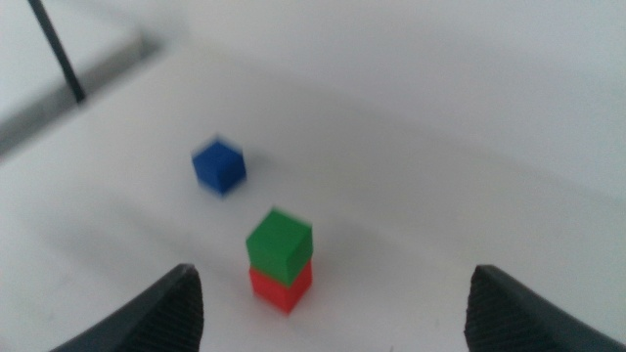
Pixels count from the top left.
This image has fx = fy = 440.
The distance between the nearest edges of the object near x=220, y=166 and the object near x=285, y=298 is 15.4 centimetres.
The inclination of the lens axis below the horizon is 47°.
